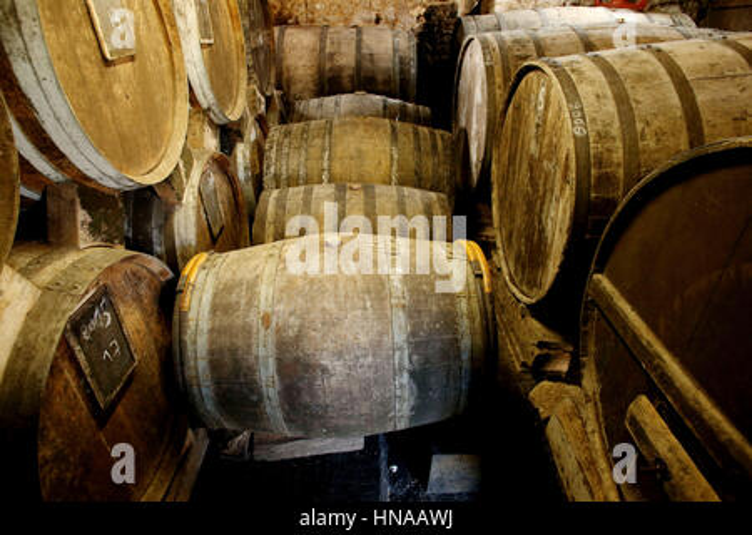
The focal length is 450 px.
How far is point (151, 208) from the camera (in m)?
1.543
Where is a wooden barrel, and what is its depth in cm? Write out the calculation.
Position in the image: (326, 341)
Edge pixels: (179, 341), (483, 335)
Size in pixels = sqrt((483 - 179)^2 + (341 - 335)^2) = 304 px
Physical size: about 93.0 cm
Distance from the camera = focal length * physical size / size in pixels = 450 * 93.0 / 304 = 137.7 cm
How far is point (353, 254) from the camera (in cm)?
146.2
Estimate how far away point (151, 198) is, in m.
1.536
